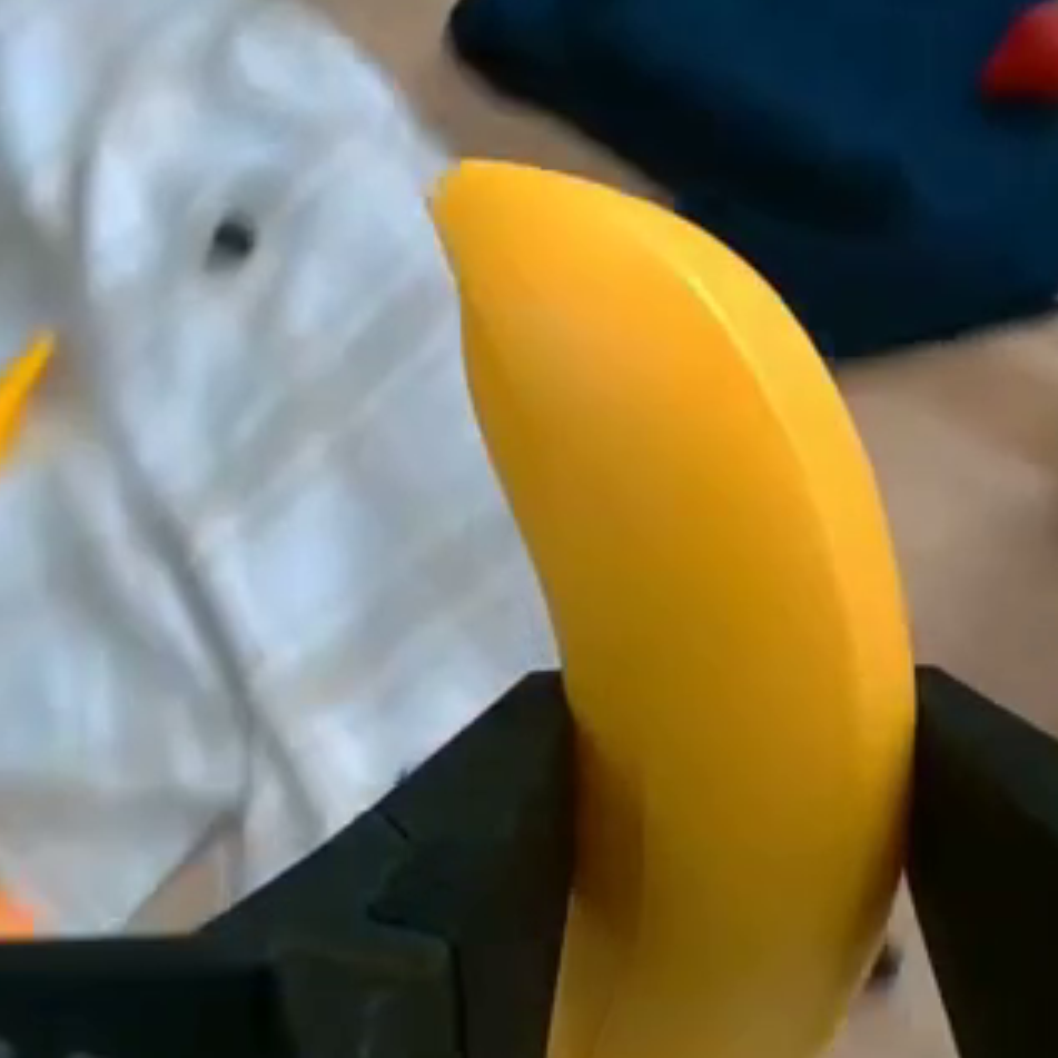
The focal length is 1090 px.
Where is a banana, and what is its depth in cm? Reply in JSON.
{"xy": [675, 452], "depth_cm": 8.5}
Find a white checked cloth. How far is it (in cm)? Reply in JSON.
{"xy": [215, 615], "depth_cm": 36.8}
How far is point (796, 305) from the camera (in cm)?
37.7
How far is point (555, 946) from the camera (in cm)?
9.0
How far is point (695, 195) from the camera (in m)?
0.396
